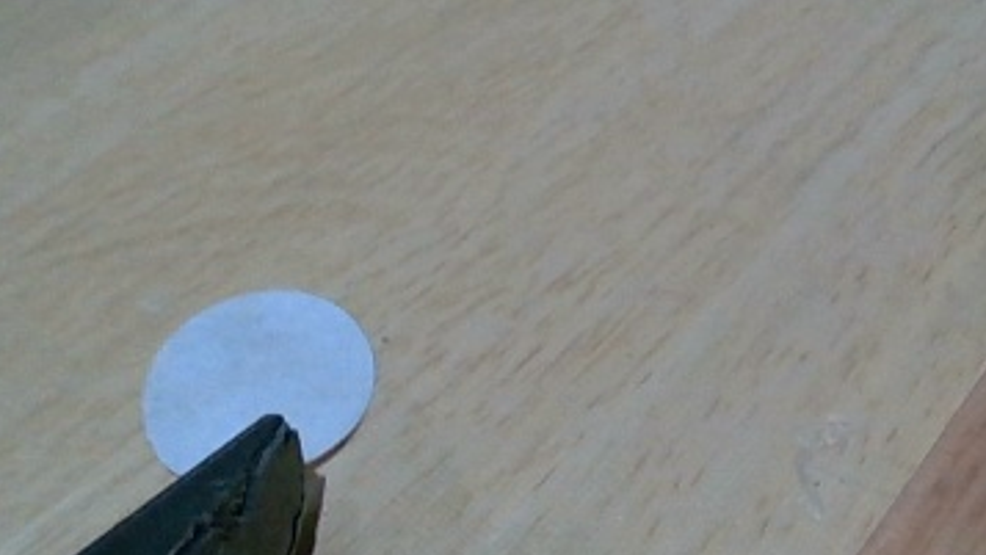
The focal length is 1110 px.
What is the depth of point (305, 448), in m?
0.11
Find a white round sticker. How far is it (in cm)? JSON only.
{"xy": [261, 379], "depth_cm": 11.7}
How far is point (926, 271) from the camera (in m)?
0.13
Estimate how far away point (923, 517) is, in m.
0.11
